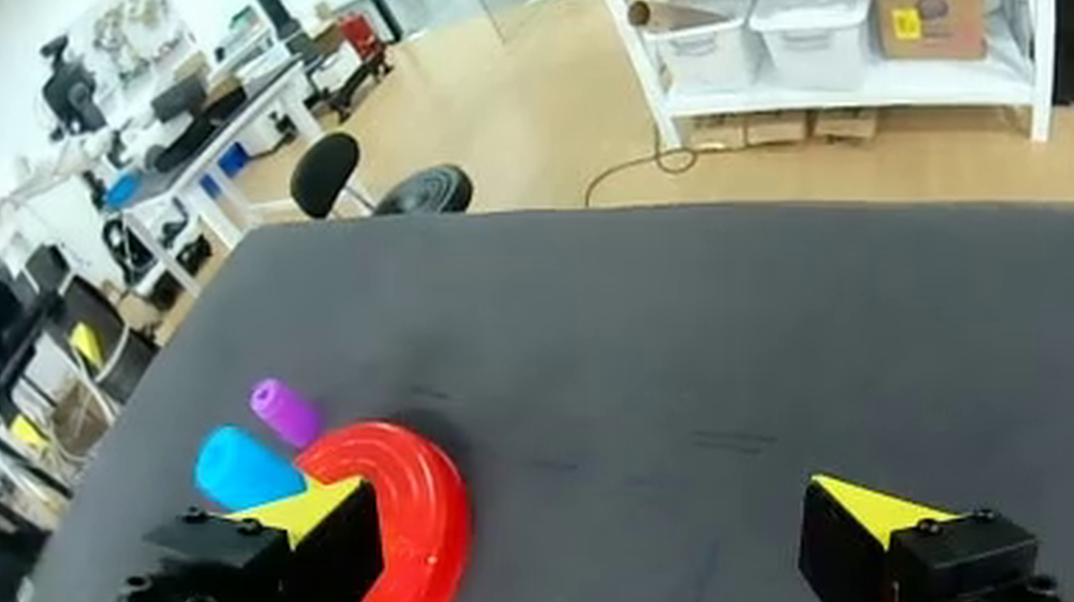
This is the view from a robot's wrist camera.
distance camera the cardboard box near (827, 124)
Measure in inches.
57.7 inches
